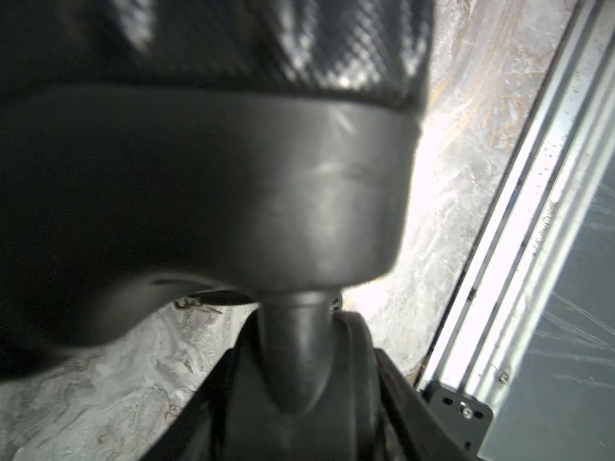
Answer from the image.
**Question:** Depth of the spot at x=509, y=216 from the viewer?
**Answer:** 0.260 metres.

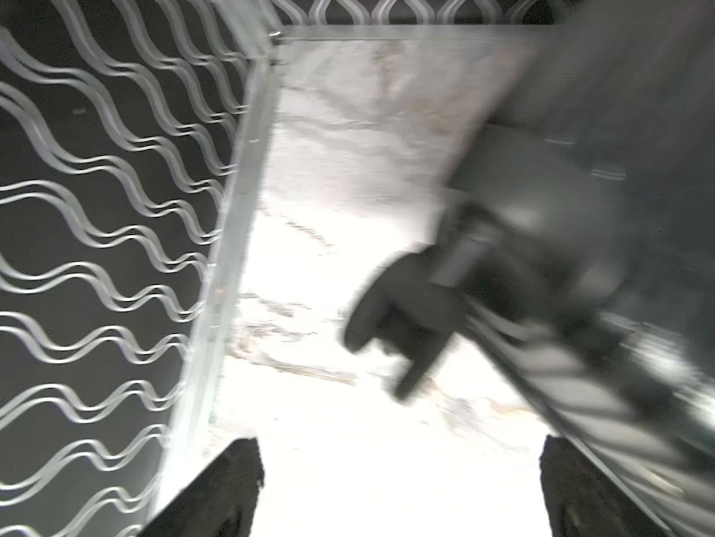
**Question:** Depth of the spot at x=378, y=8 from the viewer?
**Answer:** 0.434 metres.

